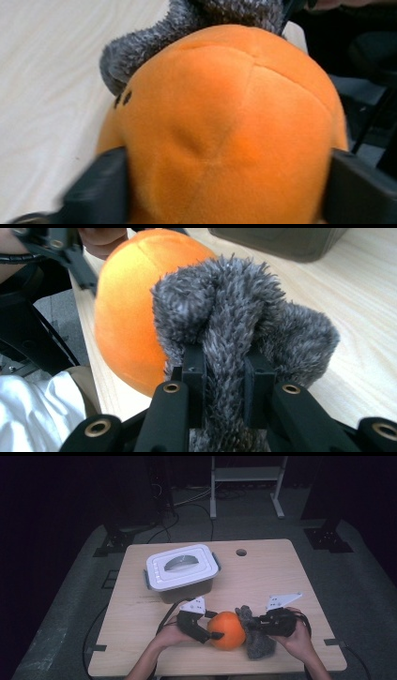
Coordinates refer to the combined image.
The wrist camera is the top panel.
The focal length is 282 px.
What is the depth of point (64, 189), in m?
0.194
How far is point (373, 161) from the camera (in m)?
1.196
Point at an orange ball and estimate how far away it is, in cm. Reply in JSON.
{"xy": [229, 139], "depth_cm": 7.5}
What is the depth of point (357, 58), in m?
0.327
